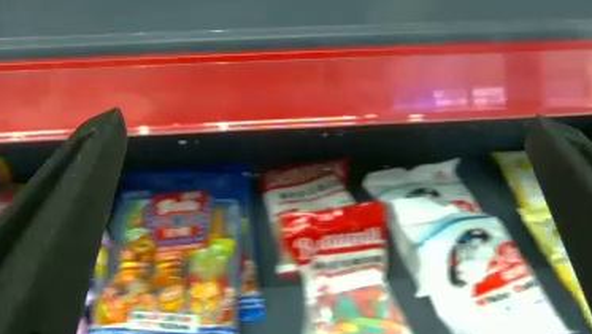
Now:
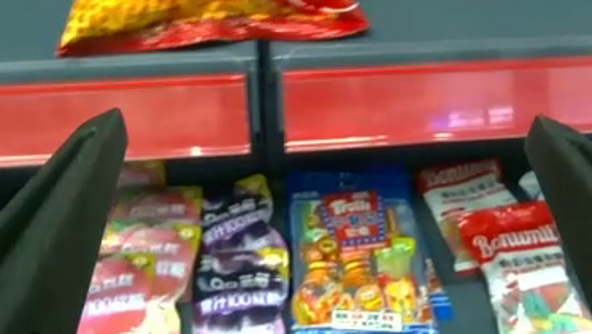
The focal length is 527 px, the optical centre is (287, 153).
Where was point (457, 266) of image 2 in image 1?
[279, 268]
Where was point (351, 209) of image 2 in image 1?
[177, 209]
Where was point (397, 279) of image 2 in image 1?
[206, 280]
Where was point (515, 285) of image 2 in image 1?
[325, 288]
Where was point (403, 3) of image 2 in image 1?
[16, 0]
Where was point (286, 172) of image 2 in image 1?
[126, 171]
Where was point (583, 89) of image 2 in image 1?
[152, 87]
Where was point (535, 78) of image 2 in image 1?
[96, 76]
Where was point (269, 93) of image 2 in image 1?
out of view
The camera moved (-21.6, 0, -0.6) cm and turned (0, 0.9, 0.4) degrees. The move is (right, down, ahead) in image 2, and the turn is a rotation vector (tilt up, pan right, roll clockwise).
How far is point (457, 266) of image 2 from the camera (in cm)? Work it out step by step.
Match in image 1: (279, 268)
Lens distortion: small
With the camera's turn undone = (279, 268) rotated by (0, -0.9, -0.4) degrees = (272, 268)
Parallax in x = 272 - 457 = -185 px
Pixels from centre = 272 - 287 = -15 px
Depth = (focal length · move right - pixels from centre · move ahead) / parallax = (527 · (-21.6) - (-15) · (-0.6)) / (-185) = (-11383.2 - 9) / (-185) = -11392.2 / (-185) = 61.6 cm
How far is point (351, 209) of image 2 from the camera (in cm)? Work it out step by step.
Match in image 1: (177, 209)
Lens distortion: small
With the camera's turn undone = (177, 209) rotated by (0, -0.9, -0.4) degrees = (169, 210)
Parallax in x = 169 - 351 = -182 px
Pixels from centre = 169 - 287 = -118 px
Depth = (focal length · move right - pixels from centre · move ahead) / parallax = (527 · (-21.6) - (-118) · (-0.6)) / (-182) = (-11383.2 - 70.8) / (-182) = -11454 / (-182) = 62.9 cm
